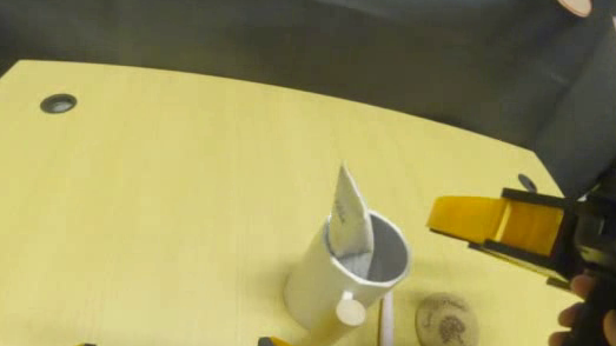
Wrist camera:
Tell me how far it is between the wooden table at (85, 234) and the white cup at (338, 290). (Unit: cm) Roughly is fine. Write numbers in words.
Twenty-seven centimetres
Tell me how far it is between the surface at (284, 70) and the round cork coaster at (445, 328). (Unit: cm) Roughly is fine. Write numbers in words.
Fifty-four centimetres
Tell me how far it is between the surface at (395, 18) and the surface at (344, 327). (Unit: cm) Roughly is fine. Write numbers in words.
Fifty-nine centimetres
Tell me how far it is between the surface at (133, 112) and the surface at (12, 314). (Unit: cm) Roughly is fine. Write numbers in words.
Thirty-nine centimetres
